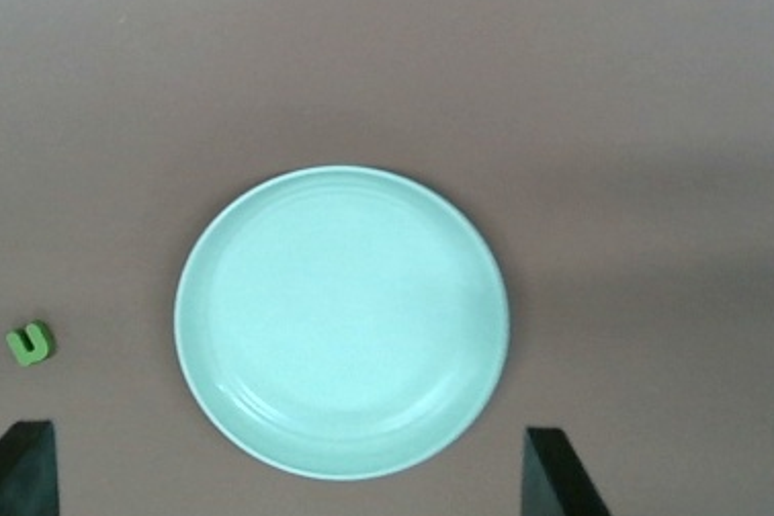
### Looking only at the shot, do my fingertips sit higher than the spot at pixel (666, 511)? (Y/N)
Y

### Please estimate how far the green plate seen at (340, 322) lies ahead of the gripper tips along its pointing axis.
~325mm

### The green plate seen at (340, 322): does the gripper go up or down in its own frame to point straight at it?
down

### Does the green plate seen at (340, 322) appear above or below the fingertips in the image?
above

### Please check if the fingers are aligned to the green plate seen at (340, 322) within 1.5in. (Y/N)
N

